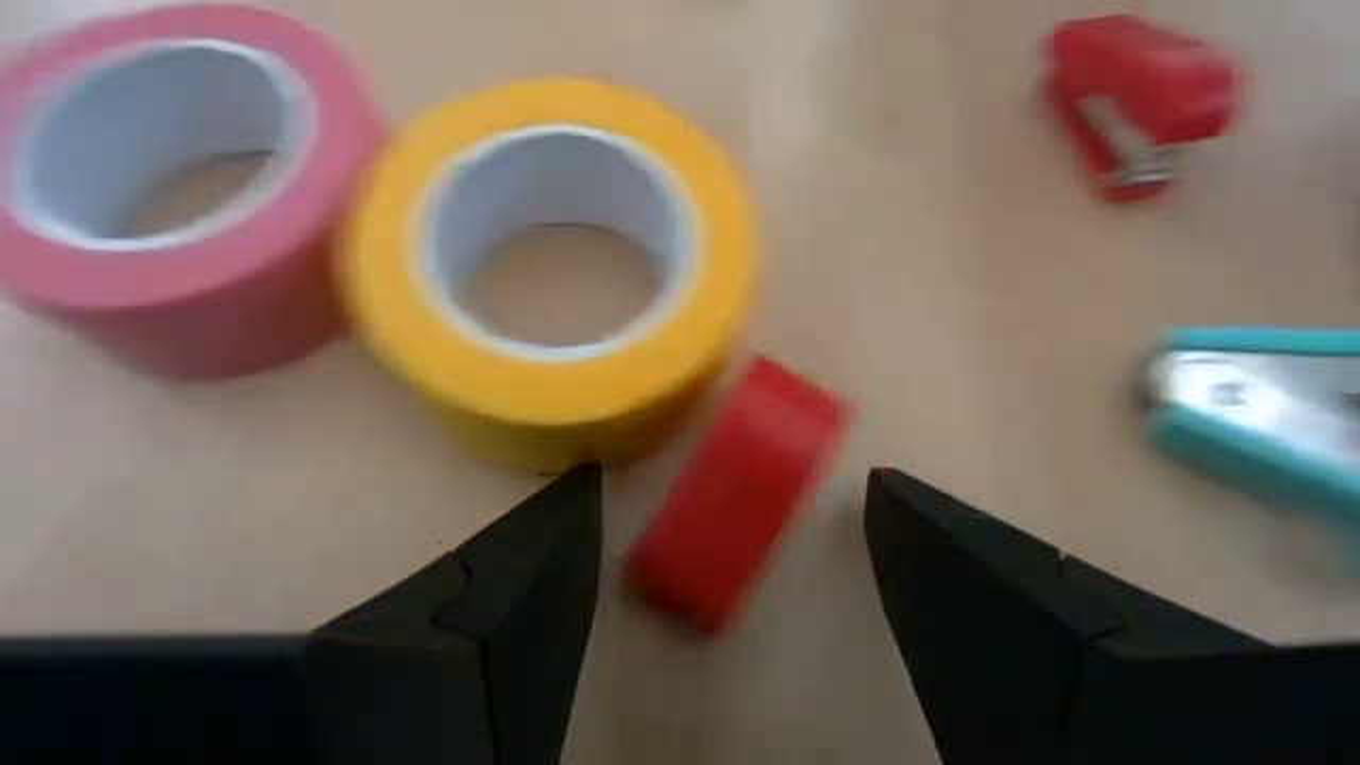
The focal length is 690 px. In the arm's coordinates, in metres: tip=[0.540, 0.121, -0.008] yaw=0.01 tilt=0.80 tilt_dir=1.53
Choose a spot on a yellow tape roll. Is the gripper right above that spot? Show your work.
Yellow tape roll: at (557, 268)
Where the gripper would land: (743, 497)
Offset right in the picture ~ -0.032 m
Offset up in the picture ~ 0.040 m
Picture right, in the arm's axes = (cos(yaw), sin(yaw)) = (cos(0.01), sin(0.01)) = (1.000, 0.010)
Picture up, in the arm's axes = (-sin(yaw), cos(yaw)) = (-0.010, 1.000)
Move = offset right * picture right + offset up * picture up = -0.032 * (1.000, 0.010) + 0.040 * (-0.010, 1.000) = (-0.032, 0.040) m
Goal = tip + move = (0.540, 0.121) + (-0.032, 0.040) = (0.508, 0.161) m
Length of the move = sqrt((-0.032)**2 + 0.040**2) = 0.051 m
Lined up (within 0.02 m)? 0.051 >= 0.02, so no
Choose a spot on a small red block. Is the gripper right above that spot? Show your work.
Small red block: at (732, 494)
Where the gripper would land: (743, 497)
Offset right in the picture ~ -0.003 m
Offset up in the picture ~ -0.004 m
Picture right, in the arm's axes = (cos(yaw), sin(yaw)) = (cos(0.01), sin(0.01)) = (1.000, 0.010)
Picture up, in the arm's axes = (-sin(yaw), cos(yaw)) = (-0.010, 1.000)
Move = offset right * picture right + offset up * picture up = -0.003 * (1.000, 0.010) + (-0.004) * (-0.010, 1.000) = (-0.003, -0.004) m
Goal = tip + move = (0.540, 0.121) + (-0.003, -0.004) = (0.537, 0.117) m
Length of the move = sqrt((-0.003)**2 + (-0.004)**2) = 0.005 m
Lined up (within 0.02 m)? 0.005 < 0.02, so yes
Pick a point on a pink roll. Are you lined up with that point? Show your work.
Pink roll: at (162, 181)
Where the gripper would land: (743, 497)
Offset right in the picture ~ -0.101 m
Offset up in the picture ~ 0.053 m
Picture right, in the arm's axes = (cos(yaw), sin(yaw)) = (cos(0.01), sin(0.01)) = (1.000, 0.010)
Picture up, in the arm's axes = (-sin(yaw), cos(yaw)) = (-0.010, 1.000)
Move = offset right * picture right + offset up * picture up = -0.101 * (1.000, 0.010) + 0.053 * (-0.010, 1.000) = (-0.102, 0.052) m
Goal = tip + move = (0.540, 0.121) + (-0.102, 0.052) = (0.438, 0.173) m
Length of the move = sqrt((-0.102)**2 + 0.052**2) = 0.114 m
Lined up (within 0.02 m)? 0.114 >= 0.02, so no
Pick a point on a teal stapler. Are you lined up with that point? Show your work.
Teal stapler: at (1265, 404)
Where the gripper would land: (743, 497)
Offset right in the picture ~ 0.081 m
Offset up in the picture ~ 0.013 m
Picture right, in the arm's axes = (cos(yaw), sin(yaw)) = (cos(0.01), sin(0.01)) = (1.000, 0.010)
Picture up, in the arm's axes = (-sin(yaw), cos(yaw)) = (-0.010, 1.000)
Move = offset right * picture right + offset up * picture up = 0.081 * (1.000, 0.010) + 0.013 * (-0.010, 1.000) = (0.081, 0.014) m
Goal = tip + move = (0.540, 0.121) + (0.081, 0.014) = (0.621, 0.135) m
Length of the move = sqrt(0.081**2 + 0.014**2) = 0.082 m
Lined up (within 0.02 m)? 0.082 >= 0.02, so no
